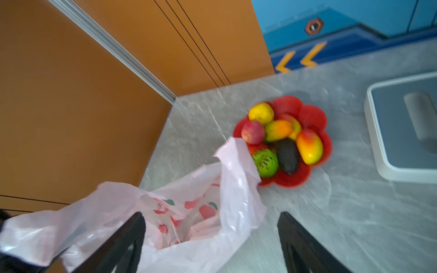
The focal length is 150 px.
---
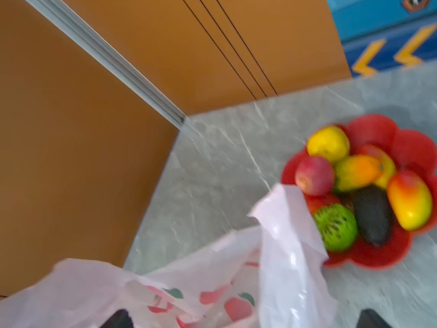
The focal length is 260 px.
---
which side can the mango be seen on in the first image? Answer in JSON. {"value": "right"}
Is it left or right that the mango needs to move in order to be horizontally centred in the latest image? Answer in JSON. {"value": "left"}
